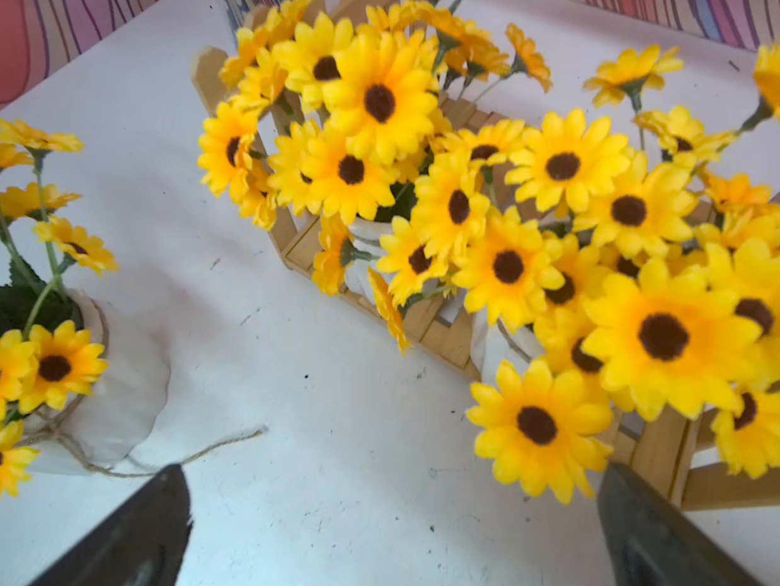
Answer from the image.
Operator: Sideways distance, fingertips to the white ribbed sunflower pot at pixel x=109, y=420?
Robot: Probably 16.5 centimetres left.
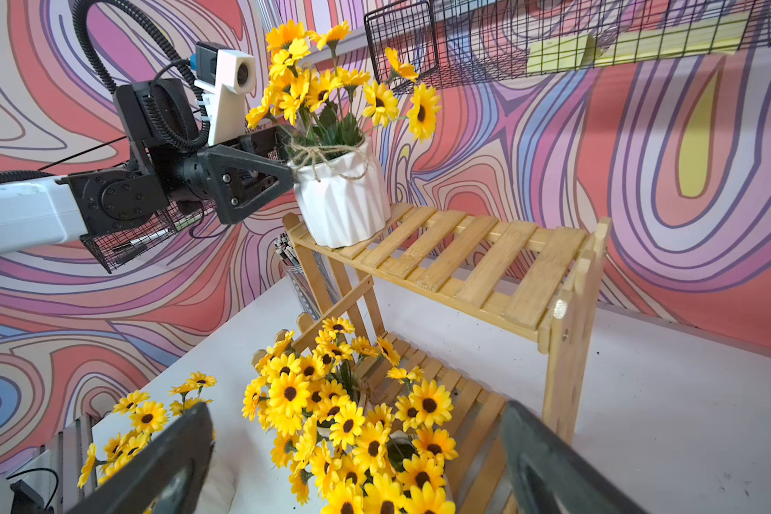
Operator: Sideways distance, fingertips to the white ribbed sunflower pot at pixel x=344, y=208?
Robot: Probably 1.5 centimetres left.
